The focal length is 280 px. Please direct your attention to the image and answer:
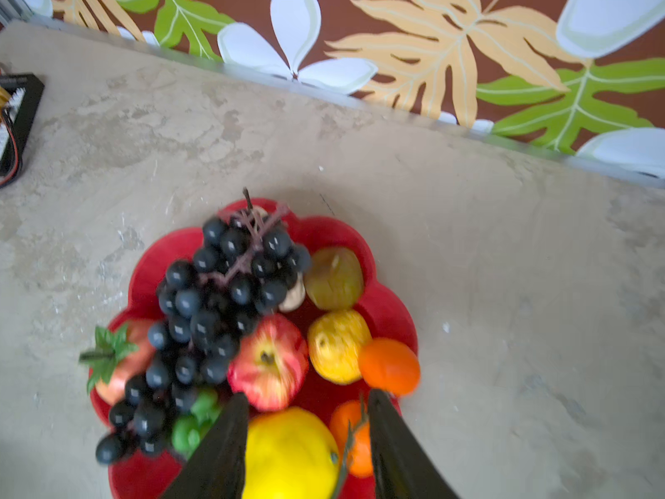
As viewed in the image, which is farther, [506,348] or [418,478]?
[506,348]

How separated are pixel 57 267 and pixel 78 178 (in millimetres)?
103

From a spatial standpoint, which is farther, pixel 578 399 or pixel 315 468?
pixel 578 399

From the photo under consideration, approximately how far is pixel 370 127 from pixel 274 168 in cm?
13.4

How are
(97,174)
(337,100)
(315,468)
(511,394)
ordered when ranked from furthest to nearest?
(337,100) > (97,174) > (511,394) > (315,468)

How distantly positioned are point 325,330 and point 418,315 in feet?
0.368

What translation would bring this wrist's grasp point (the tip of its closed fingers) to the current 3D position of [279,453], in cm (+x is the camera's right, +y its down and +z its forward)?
(-2.4, 7.2, 8.3)

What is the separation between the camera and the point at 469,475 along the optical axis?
25.1 centimetres

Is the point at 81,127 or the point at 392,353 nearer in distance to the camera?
the point at 392,353

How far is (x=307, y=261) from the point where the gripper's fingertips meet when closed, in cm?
10.4

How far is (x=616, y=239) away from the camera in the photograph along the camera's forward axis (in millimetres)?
341

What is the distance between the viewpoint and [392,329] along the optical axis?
0.809 ft

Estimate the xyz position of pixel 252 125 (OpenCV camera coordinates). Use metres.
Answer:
(-0.104, -0.149, 0.352)

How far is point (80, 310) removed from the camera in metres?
0.261

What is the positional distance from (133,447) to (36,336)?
0.594ft

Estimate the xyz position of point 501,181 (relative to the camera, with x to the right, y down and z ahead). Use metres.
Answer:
(0.197, -0.076, 0.354)

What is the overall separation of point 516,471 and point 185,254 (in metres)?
0.339

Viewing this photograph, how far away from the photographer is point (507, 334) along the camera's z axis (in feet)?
0.963

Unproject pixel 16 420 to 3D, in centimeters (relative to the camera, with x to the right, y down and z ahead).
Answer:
(-28.5, 14.4, 22.7)

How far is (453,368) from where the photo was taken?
0.278 meters

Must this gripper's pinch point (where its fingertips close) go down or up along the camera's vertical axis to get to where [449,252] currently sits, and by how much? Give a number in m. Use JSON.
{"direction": "up", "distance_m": 0.047}

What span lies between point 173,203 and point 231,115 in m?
0.134

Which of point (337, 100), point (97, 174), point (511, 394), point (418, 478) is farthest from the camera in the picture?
point (337, 100)

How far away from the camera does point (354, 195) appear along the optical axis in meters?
0.331

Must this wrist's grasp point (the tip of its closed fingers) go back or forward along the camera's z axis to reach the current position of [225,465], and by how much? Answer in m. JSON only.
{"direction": "back", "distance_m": 0.027}

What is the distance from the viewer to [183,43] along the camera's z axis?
15.80 inches

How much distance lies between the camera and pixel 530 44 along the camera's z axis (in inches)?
11.99
